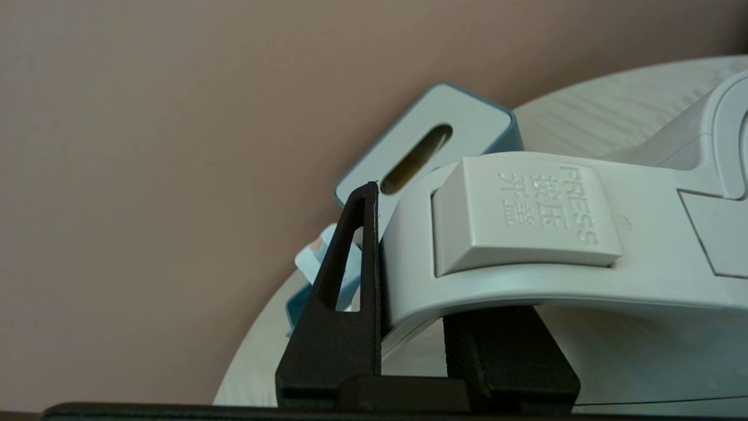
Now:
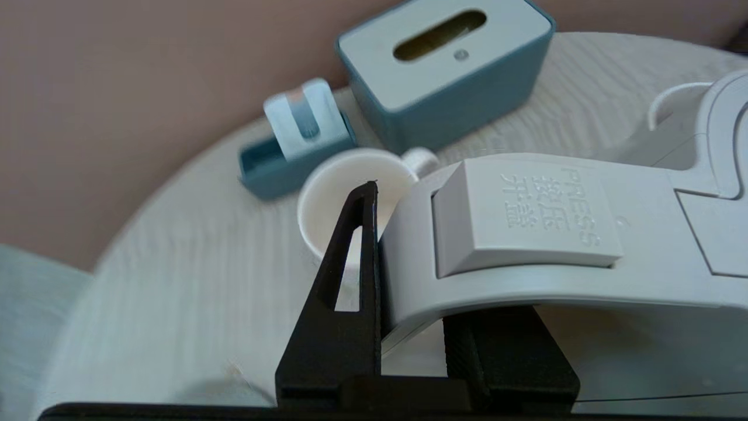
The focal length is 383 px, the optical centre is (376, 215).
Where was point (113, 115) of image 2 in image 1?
[186, 303]
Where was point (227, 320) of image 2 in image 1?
out of view
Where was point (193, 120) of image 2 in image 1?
[247, 284]
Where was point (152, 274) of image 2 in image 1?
out of view
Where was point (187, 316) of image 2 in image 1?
out of view
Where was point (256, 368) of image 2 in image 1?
out of view
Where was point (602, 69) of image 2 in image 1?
[597, 117]
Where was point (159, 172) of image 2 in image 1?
[235, 332]
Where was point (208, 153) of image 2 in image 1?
[265, 309]
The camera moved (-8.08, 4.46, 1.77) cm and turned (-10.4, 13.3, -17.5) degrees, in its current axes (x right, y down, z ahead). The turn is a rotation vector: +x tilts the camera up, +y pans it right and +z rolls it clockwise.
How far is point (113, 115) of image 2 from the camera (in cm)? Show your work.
Same point in image 1: (186, 303)
Lens distortion: small
With the camera's turn undone = (186, 303) rotated by (10.4, -13.3, 17.5) degrees = (52, 156)
Shift in x = 52 − 113 = -61 px
Pixels from centre = 52 − 376 = -324 px
Depth = (focal length × move right − pixels from centre × move ahead) ÷ shift = (383 × (-8.08) − (-324) × 1.77) ÷ (-61) = (-3094.64 − (-573.48)) ÷ (-61) = -2521.16 ÷ (-61) = 41.3 cm
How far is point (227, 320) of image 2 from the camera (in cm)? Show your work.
Same point in image 1: out of view, so can't triangulate
Estimated depth ≈ 36.5 cm
